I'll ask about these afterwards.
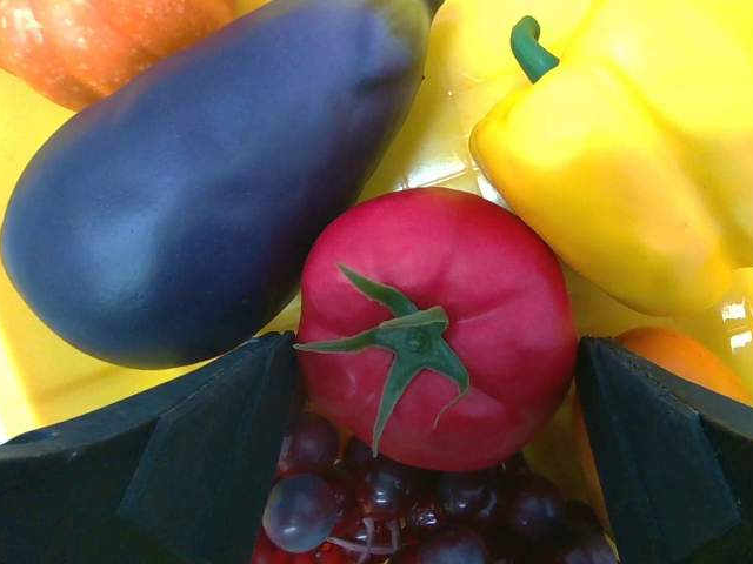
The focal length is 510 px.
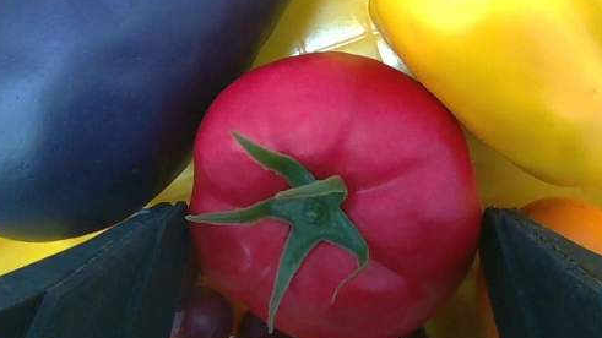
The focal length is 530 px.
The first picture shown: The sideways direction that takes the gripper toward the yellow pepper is right.
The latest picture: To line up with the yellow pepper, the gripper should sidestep right.
